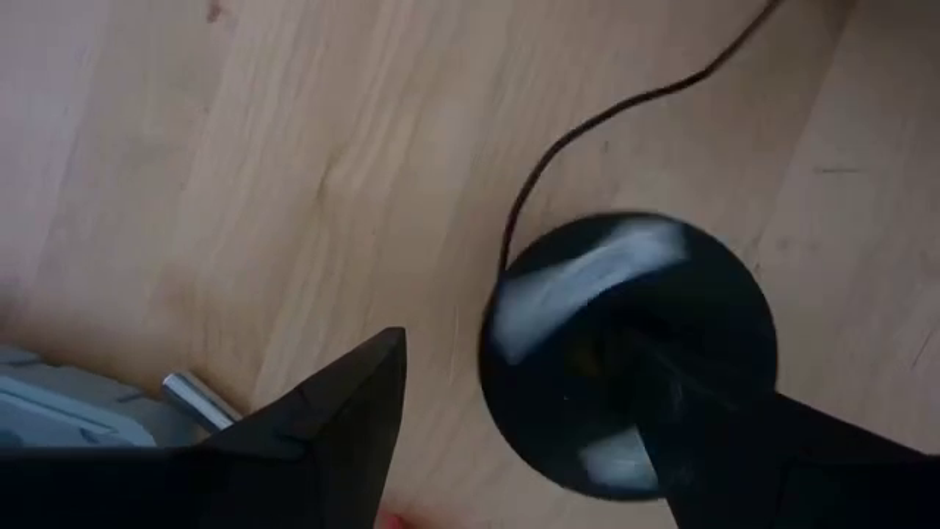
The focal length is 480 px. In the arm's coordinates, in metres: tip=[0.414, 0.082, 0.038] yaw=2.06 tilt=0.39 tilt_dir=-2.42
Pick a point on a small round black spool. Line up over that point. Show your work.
Small round black spool: pixel (563, 397)
Going straight down, the gripper lands at: (518, 343)
Gap right in the image ≈ 0.012 m
Gap up in the image ≈ -0.014 m
Image right, in the arm's axes = (cos(yaw), sin(yaw)) = (cos(2.06), sin(2.06)) = (-0.470, 0.883)
Image up, in the arm's axes = (-sin(yaw), cos(yaw)) = (-0.883, -0.470)
Move = gap right * image right + gap up * image up = 0.012 * (-0.470, 0.883) + (-0.014) * (-0.883, -0.470) = (0.007, 0.017) m
New position = tip + move = (0.414, 0.082) + (0.007, 0.017) = (0.421, 0.099) m
Length of the move = sqrt(0.007^2 + 0.017^2) = 0.018 m
Already lined up (within 0.02 m)? 0.018 < 0.02, so yes
